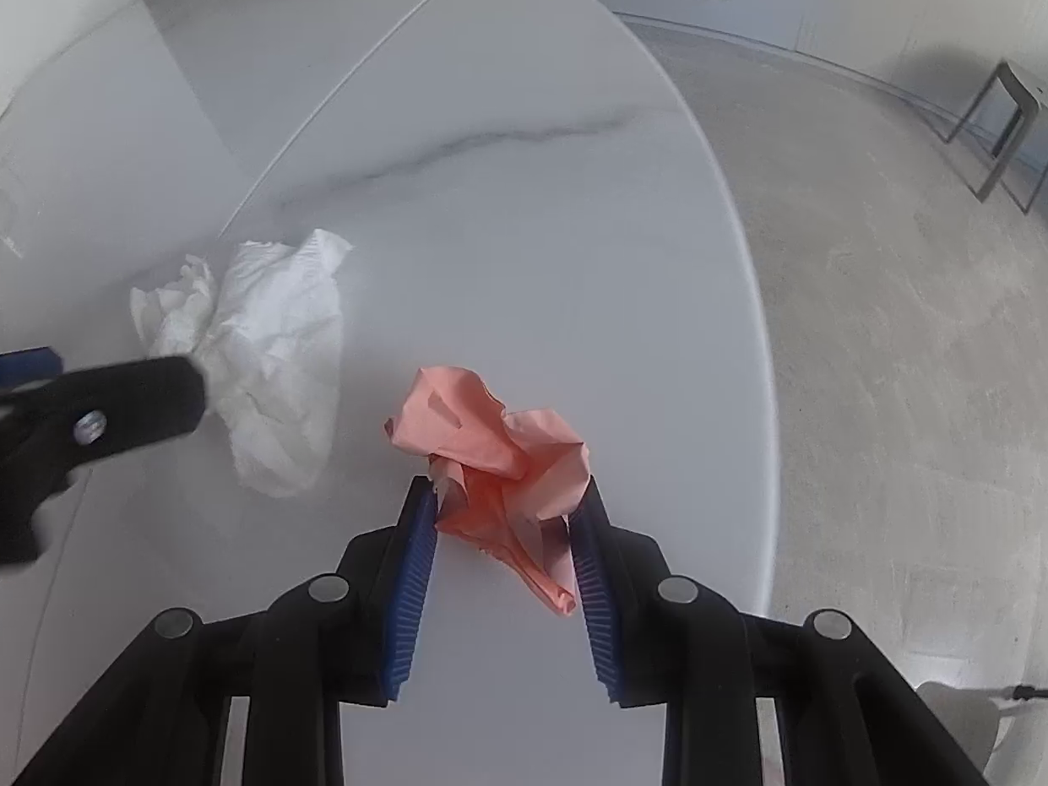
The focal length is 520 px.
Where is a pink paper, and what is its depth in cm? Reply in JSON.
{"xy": [509, 475], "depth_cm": 11.4}
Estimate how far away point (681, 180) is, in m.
0.190
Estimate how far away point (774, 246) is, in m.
1.071
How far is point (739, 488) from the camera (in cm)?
13.6
